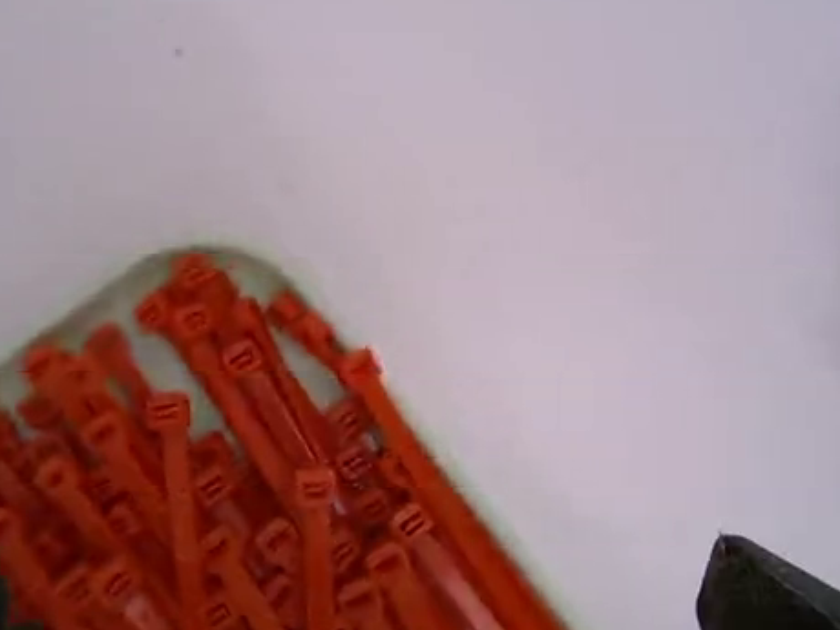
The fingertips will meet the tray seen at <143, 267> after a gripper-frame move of 5.4 centimeters left, 0.4 centimeters up and 10.1 centimeters forward.
